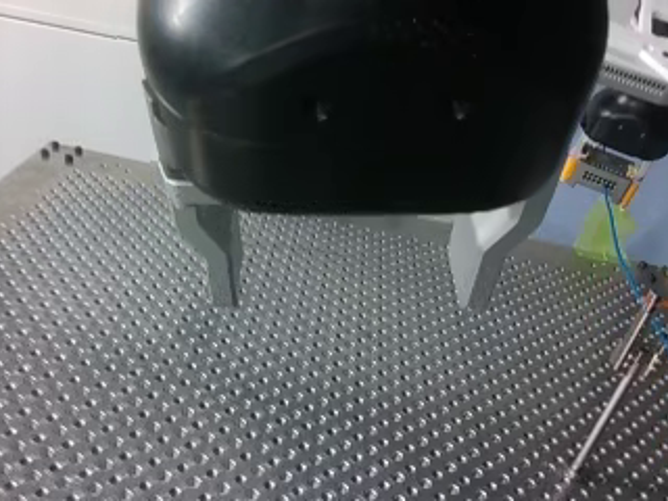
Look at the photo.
Input: Which has the larger distance to the camera, the clip post at (604, 416) or the spot at (537, 376)? Answer in a sentence.
Output: From the camera's viewpoint, the farther of the clip post at (604, 416) and the spot at (537, 376) is the spot at (537, 376).
Input: Which has the larger distance to the camera, the spot at (552, 335) or the spot at (117, 88)? Answer in a sentence.
Output: From the camera's viewpoint, the farther of the spot at (552, 335) and the spot at (117, 88) is the spot at (117, 88).
Input: Which has the larger distance to the camera, the spot at (347, 335) or the spot at (61, 476)? Answer in a sentence.
Output: From the camera's viewpoint, the farther of the spot at (347, 335) and the spot at (61, 476) is the spot at (347, 335).
